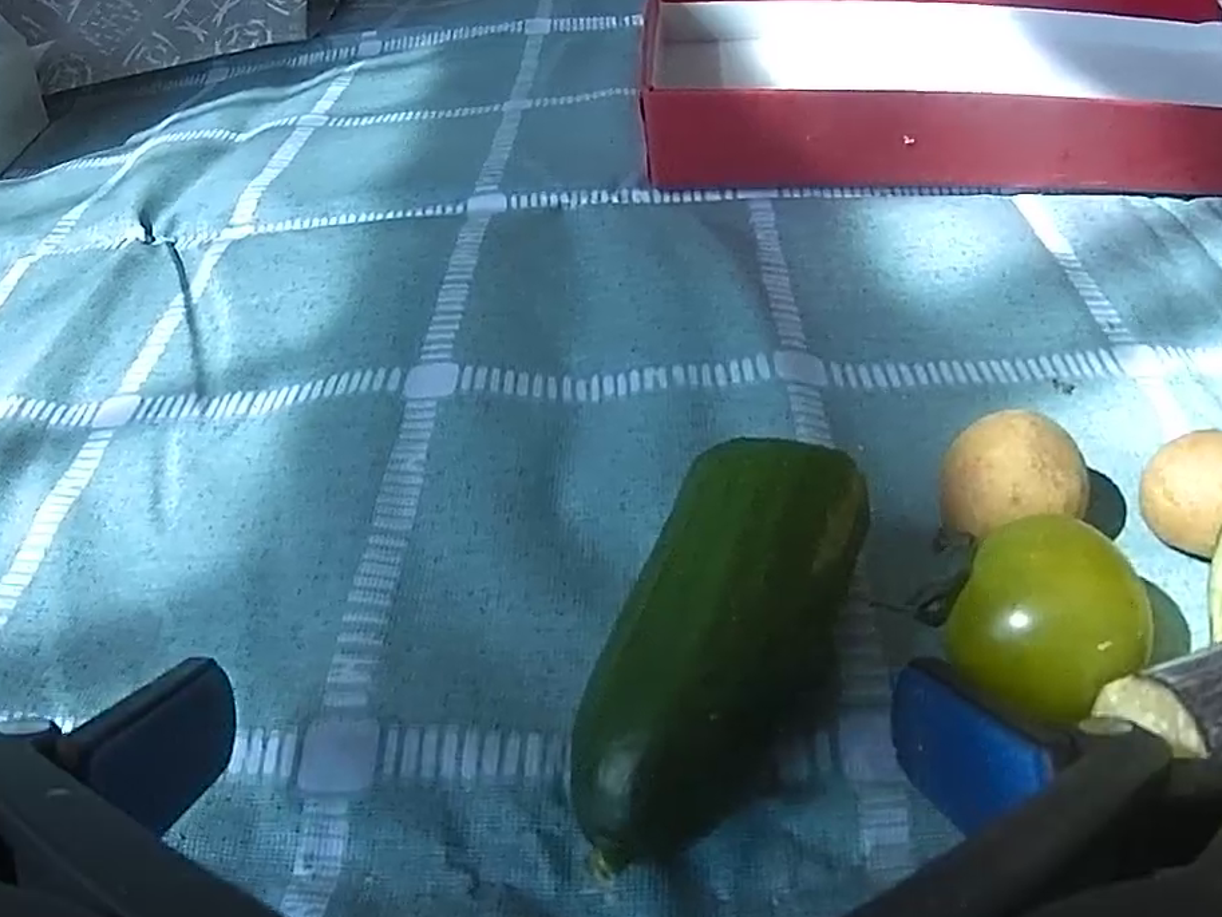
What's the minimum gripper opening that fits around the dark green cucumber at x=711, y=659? ~1.2 in
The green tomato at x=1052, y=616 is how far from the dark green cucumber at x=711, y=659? ~2.1 in
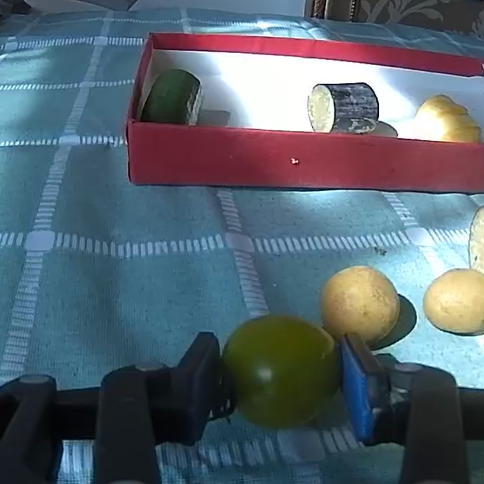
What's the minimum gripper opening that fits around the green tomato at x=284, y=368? ~1.1 in
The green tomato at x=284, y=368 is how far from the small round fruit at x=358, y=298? ~2.2 in
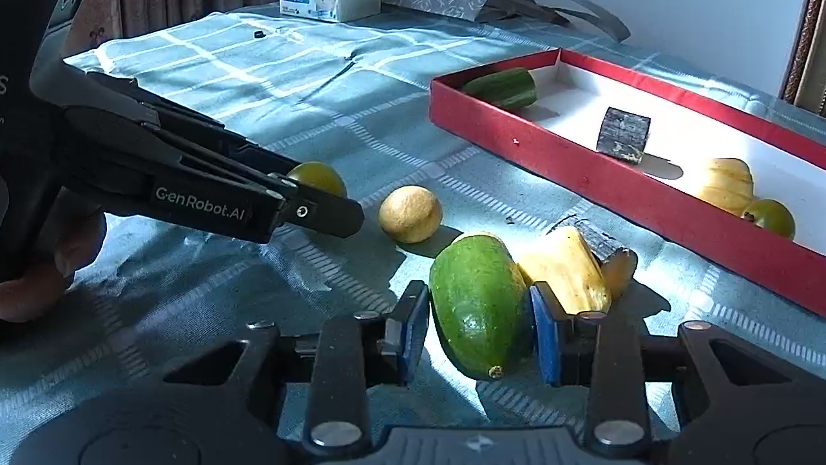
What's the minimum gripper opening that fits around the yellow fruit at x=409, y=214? ~1.2 in
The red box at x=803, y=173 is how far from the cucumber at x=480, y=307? ~14.0 in
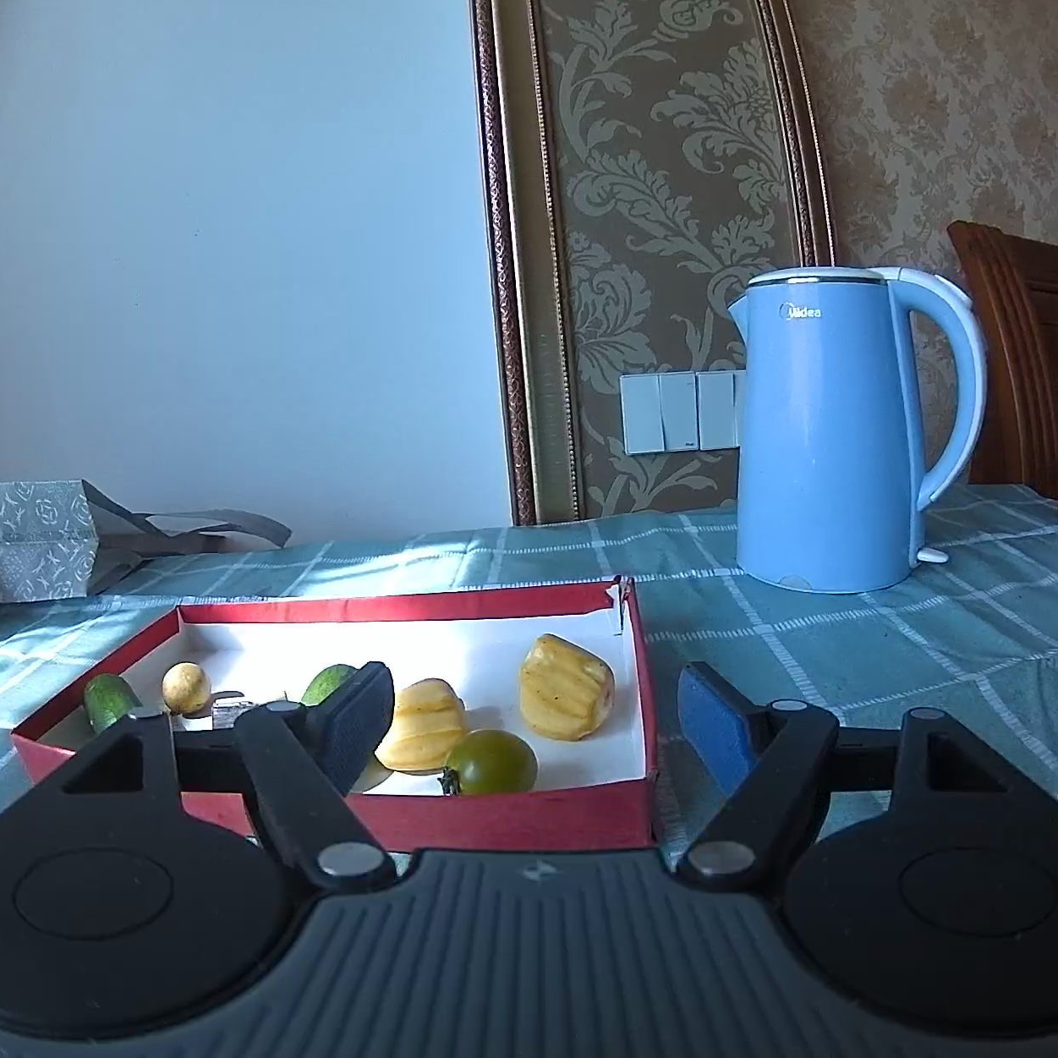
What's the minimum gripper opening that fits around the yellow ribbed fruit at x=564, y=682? ~1.7 in
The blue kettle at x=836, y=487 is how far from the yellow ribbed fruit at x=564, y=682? ~10.1 in
